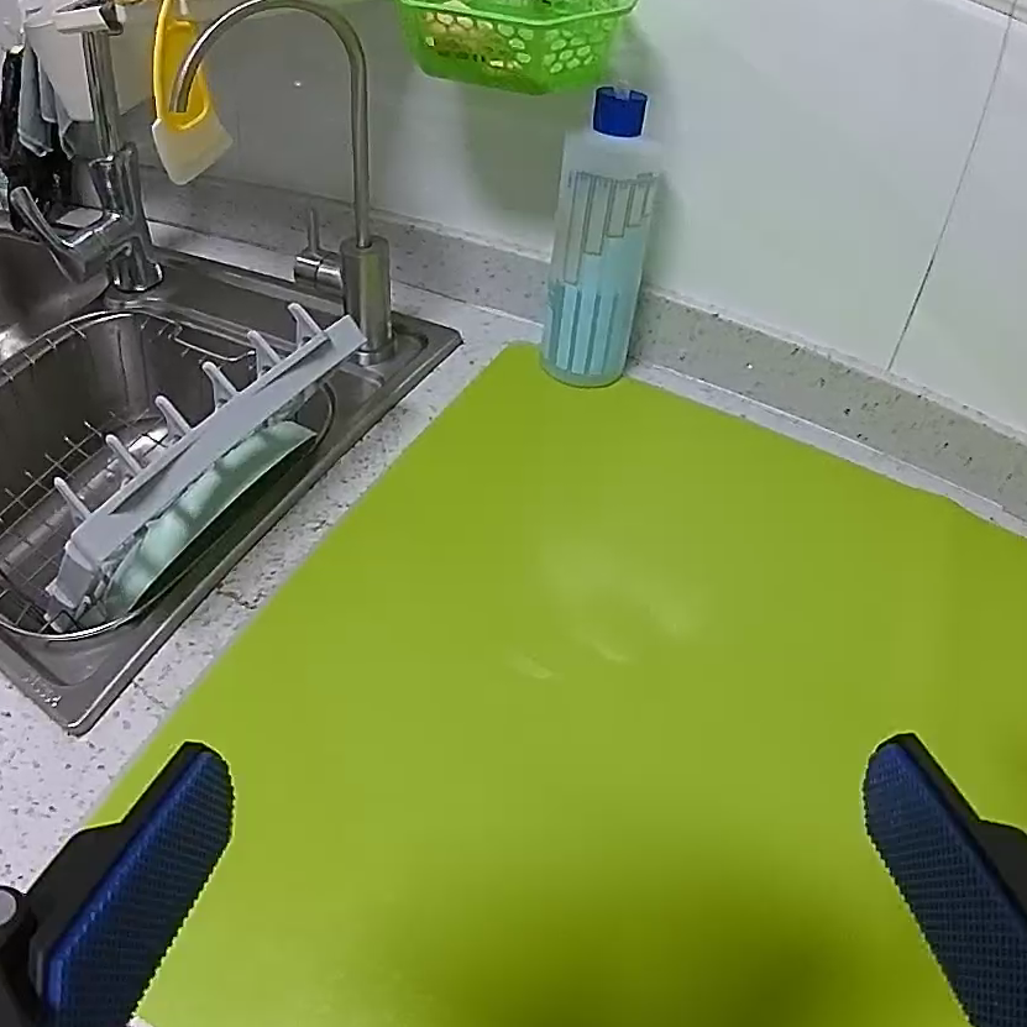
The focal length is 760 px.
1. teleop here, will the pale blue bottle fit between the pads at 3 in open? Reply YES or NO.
YES
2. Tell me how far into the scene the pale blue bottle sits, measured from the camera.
Roughly 17.3 in.
